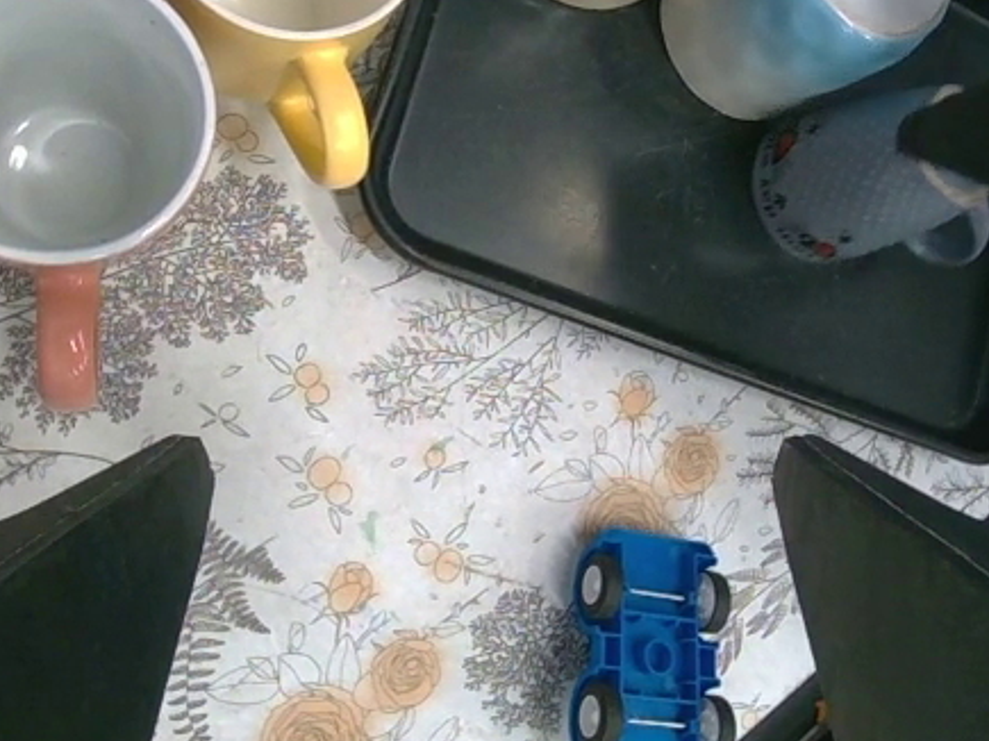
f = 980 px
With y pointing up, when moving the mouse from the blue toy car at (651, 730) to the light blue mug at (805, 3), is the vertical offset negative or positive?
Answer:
positive
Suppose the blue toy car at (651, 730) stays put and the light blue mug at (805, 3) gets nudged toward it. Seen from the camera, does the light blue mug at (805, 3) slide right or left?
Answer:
left
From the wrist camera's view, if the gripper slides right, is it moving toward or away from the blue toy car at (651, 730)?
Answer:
toward
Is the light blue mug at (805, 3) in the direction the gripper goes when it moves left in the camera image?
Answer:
no
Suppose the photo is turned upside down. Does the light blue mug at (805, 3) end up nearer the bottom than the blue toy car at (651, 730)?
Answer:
yes
